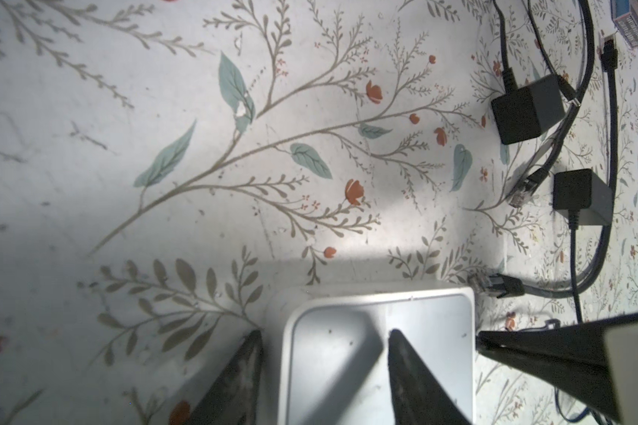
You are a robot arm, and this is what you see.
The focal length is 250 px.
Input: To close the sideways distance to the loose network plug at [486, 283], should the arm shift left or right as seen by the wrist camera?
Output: Right.
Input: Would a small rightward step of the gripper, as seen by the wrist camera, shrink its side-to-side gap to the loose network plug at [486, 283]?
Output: Yes.
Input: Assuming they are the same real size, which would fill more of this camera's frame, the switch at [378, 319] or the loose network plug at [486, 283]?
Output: The switch.
